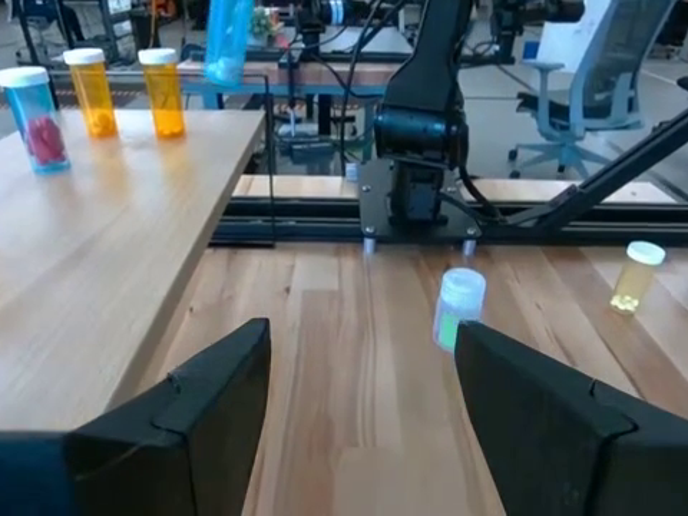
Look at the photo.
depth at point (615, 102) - 236 centimetres
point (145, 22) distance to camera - 471 centimetres
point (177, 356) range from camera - 36 centimetres
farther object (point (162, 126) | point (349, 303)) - point (349, 303)
